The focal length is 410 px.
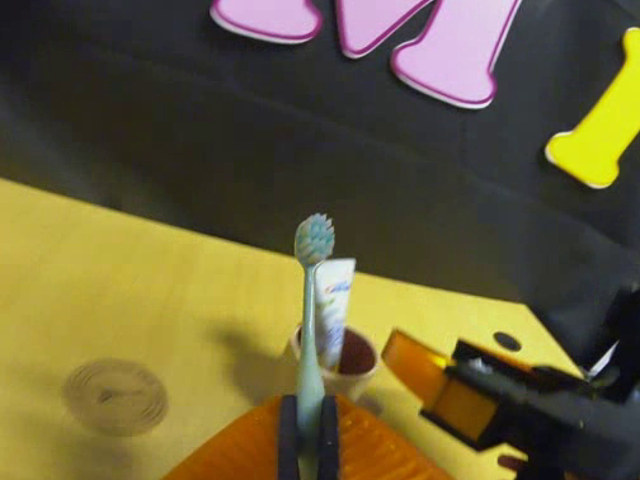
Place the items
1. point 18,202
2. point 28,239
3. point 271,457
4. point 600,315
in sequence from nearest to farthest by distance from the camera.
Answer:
1. point 271,457
2. point 28,239
3. point 18,202
4. point 600,315

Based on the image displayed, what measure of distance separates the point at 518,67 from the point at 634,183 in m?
0.363

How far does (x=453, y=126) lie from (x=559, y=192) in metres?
0.238

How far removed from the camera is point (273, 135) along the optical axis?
1.597 feet

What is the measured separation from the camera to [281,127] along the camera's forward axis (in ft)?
1.574

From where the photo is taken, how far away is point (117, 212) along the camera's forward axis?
0.548 meters

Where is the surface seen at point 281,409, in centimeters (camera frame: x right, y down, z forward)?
(-1.3, 6.6, 12.7)

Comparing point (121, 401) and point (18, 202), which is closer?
point (121, 401)

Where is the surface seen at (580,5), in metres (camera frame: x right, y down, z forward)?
(0.371, -0.368, 0.392)

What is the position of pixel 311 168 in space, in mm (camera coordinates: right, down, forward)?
(-11, -106, 521)

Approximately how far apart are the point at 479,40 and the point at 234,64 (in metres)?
0.303

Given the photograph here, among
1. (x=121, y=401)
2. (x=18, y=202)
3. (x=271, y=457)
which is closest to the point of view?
(x=271, y=457)

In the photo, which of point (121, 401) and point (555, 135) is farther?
point (555, 135)

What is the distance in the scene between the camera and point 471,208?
1.889 ft

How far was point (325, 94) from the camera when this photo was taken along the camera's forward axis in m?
0.454

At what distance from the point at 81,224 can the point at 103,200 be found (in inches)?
2.29

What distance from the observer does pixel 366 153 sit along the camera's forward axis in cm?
50.6

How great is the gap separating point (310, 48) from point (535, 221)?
46.3 cm

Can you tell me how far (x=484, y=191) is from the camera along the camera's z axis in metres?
0.559

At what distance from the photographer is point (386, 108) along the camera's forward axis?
0.472 meters

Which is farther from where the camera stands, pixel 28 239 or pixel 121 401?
pixel 28 239

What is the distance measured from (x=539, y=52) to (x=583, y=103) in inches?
4.86

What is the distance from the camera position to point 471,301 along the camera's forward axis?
667 mm
